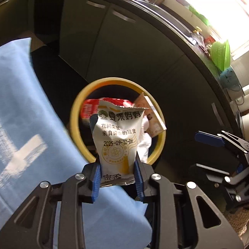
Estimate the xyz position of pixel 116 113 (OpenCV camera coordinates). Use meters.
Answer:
(-0.007, -0.010, 0.106)

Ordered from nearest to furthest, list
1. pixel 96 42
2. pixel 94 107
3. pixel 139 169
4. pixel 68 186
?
pixel 68 186, pixel 139 169, pixel 94 107, pixel 96 42

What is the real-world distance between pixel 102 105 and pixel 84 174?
0.202 ft

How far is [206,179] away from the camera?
0.097 meters

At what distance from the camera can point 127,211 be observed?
15.9cm

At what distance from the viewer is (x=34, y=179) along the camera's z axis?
11.5cm

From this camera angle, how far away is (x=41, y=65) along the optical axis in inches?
30.75

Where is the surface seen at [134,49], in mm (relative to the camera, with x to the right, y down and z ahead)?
(49, -340, 455)

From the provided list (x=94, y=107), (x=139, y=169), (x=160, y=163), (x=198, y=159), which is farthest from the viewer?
(x=160, y=163)

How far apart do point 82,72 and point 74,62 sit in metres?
0.110

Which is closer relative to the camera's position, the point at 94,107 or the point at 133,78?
the point at 94,107

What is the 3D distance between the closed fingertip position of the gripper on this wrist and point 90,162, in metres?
0.092

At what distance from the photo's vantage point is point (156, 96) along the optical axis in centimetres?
58.7

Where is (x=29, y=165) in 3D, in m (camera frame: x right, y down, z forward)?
(-0.132, 0.058, 0.119)

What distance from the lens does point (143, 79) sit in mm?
562

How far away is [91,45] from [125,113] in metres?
0.678

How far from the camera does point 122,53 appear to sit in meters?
0.510

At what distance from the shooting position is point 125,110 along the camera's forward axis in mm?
106

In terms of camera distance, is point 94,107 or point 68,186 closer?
point 68,186

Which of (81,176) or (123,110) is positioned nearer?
(81,176)

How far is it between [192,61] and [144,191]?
18.22 inches

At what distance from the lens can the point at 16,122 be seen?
0.401ft

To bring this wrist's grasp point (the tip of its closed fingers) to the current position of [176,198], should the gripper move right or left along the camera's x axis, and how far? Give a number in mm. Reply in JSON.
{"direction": "right", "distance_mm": 46}

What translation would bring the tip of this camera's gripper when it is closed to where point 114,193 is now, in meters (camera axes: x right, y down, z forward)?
(-0.007, 0.078, 0.041)

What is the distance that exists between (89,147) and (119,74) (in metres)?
0.514

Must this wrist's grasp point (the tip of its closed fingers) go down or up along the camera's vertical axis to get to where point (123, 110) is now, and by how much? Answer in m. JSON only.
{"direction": "up", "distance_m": 0.049}

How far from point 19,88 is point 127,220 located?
0.958 ft
